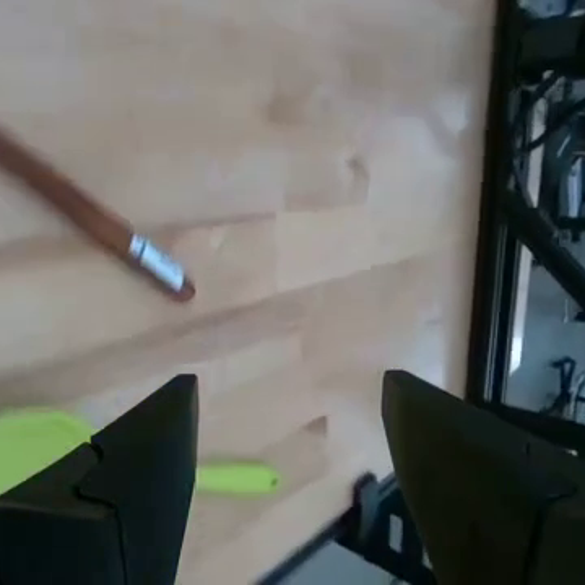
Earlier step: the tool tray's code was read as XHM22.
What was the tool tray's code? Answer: It was XHM22.
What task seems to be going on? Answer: The gripper is open near a lime-green utensil, perhaps to pick it up, though the exact task isn't clear.
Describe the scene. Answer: A wrist or gripper camera looks down at a light wooden tabletop, with two dark gripper fingers at the bottom of the view. A brown stick-like object with a silvery band lies at the left, and a lime-green utensil is partly hidden behind the left finger. Black framework and some clutter are visible beyond the table's edge on the right.
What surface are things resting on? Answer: They are on a light wooden tabletop with visible plank seams.
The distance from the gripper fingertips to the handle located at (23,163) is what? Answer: 13.1 cm
